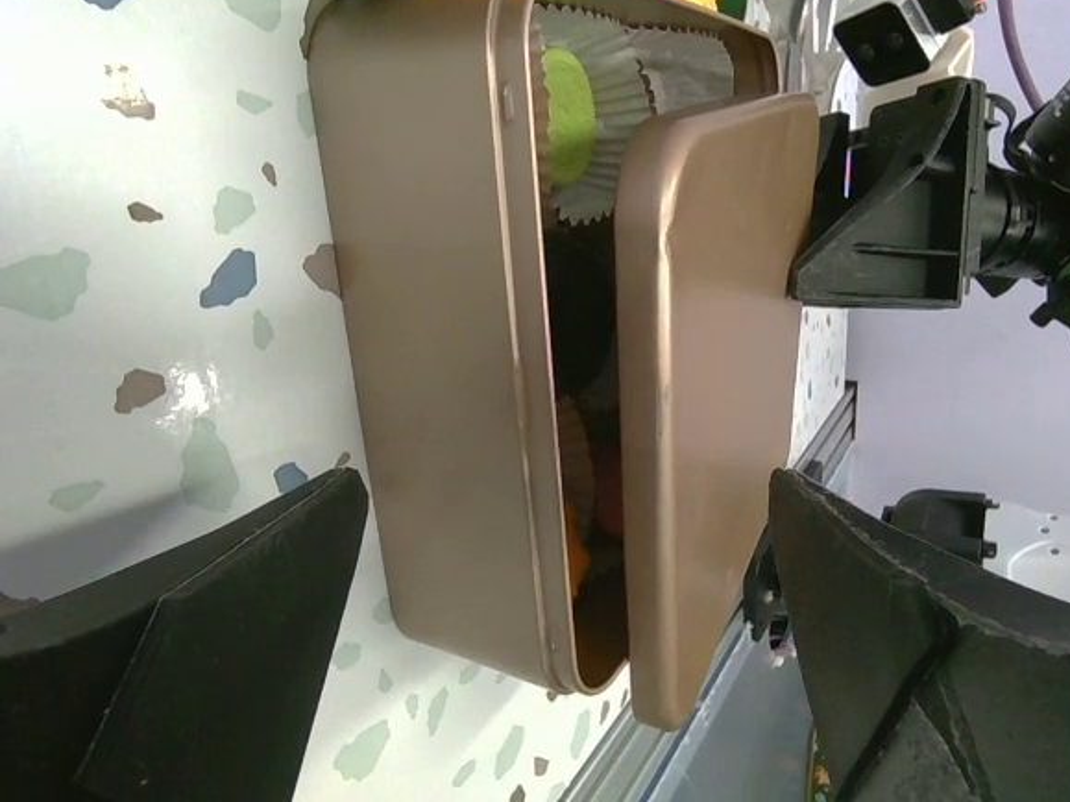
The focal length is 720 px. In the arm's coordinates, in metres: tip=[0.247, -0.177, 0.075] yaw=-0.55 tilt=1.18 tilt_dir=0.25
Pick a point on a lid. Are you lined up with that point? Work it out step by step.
Lid: at (716, 178)
Going straight down, the gripper lands at: (336, 442)
Error right in the picture: about 0.058 m
Error up in the picture: about 0.067 m
Picture right, in the arm's axes = (cos(yaw), sin(yaw)) = (cos(-0.55), sin(-0.55)) = (0.853, -0.523)
Picture up, in the arm's axes = (-sin(yaw), cos(yaw)) = (0.523, 0.853)
Move = error right * picture right + error up * picture up = 0.058 * (0.853, -0.523) + 0.067 * (0.523, 0.853) = (0.085, 0.027) m
New position = tip + move = (0.247, -0.177) + (0.085, 0.027) = (0.332, -0.150) m
Distance to move = sqrt(0.085^2 + 0.027^2) = 0.089 m
Lined up (within 0.02 m)? 0.089 >= 0.02, so no
